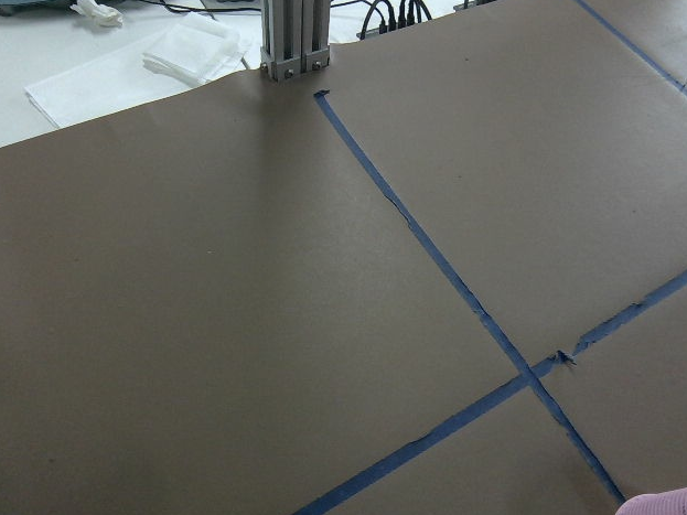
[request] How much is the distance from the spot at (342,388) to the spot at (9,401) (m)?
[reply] 0.231 m
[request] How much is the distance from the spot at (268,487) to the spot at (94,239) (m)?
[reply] 0.245 m
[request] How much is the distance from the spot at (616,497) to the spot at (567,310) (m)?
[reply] 0.144 m
